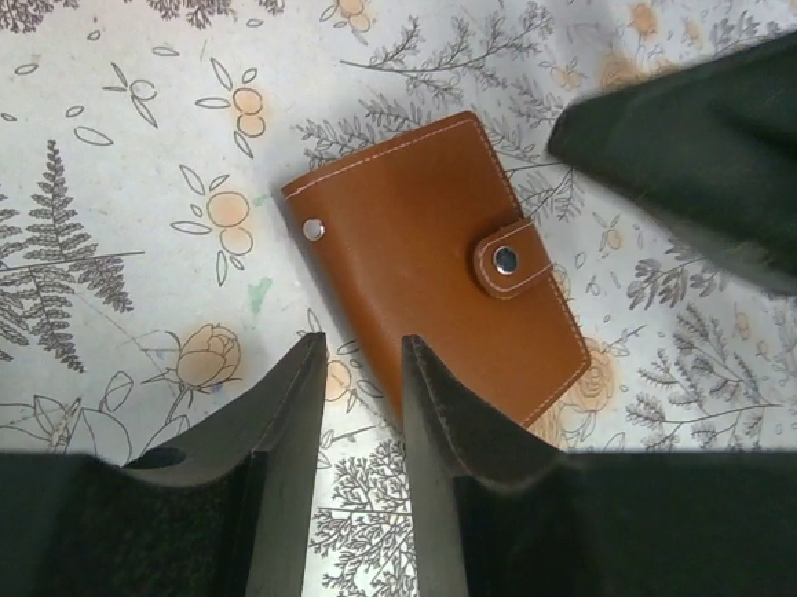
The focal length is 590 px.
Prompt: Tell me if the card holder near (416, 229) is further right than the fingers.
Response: Yep.

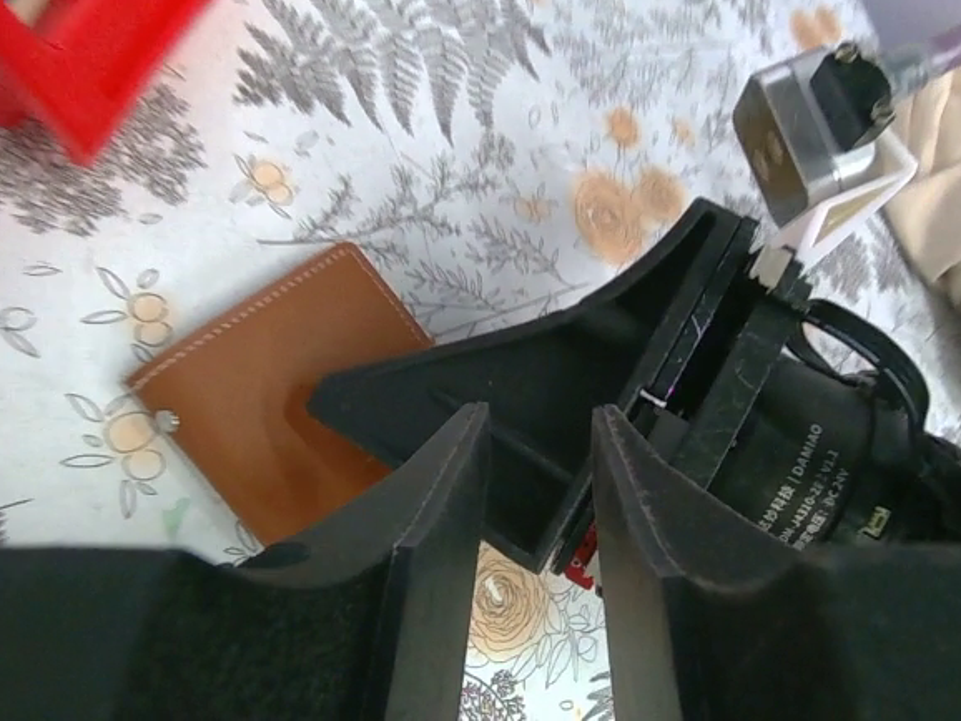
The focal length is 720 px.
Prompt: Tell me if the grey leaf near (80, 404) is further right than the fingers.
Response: Nope.

